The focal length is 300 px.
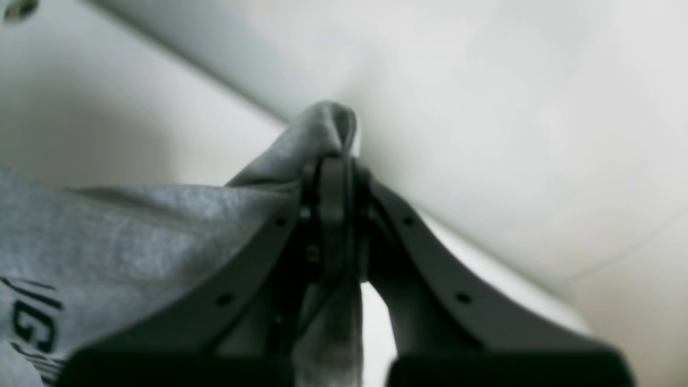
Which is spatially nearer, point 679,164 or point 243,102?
point 679,164

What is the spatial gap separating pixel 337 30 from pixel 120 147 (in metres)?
0.360

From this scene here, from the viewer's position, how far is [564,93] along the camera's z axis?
0.390m

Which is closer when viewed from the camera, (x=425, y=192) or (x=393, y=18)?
(x=393, y=18)

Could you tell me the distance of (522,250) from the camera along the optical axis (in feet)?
1.960

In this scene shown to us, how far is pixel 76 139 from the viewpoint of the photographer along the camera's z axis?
0.400 meters

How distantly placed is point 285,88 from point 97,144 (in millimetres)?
296

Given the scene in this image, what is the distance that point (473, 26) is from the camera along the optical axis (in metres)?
0.376

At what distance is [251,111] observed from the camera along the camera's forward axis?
54.9 centimetres

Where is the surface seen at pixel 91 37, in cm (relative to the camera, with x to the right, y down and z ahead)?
(-43.3, -26.6, 49.5)

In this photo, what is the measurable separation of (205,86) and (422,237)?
574 mm

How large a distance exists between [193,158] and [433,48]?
390 mm

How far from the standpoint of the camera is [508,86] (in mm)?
409

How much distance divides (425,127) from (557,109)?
18.1cm

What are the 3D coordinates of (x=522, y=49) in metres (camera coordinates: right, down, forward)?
(0.226, -0.184, 0.373)

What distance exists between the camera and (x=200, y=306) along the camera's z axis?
5.6 centimetres

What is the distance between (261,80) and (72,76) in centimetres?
28.2

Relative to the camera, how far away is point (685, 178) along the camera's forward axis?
1.336ft

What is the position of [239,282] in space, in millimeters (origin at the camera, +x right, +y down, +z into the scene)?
(-22, 19, 62)

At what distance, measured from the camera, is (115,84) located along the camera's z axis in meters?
0.466
